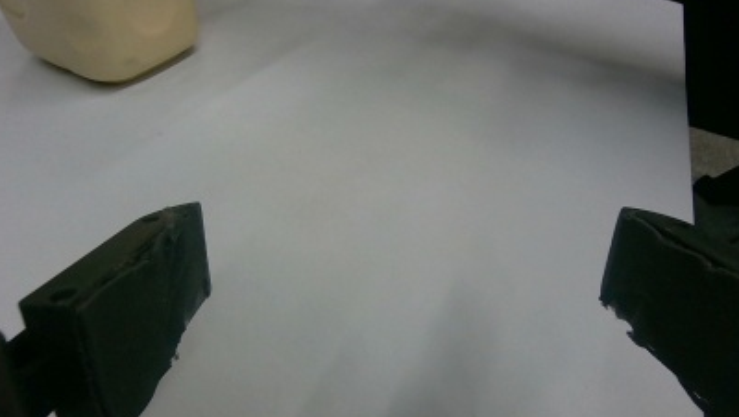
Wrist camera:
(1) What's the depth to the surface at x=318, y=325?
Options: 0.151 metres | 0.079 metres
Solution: 0.151 metres
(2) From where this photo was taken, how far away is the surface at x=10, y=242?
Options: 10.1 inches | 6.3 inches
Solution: 6.3 inches
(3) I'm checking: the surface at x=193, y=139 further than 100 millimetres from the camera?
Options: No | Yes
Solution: Yes
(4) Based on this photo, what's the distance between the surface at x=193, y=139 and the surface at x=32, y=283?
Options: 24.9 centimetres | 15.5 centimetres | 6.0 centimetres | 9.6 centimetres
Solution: 9.6 centimetres
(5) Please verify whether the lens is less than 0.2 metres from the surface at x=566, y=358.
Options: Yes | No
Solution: Yes
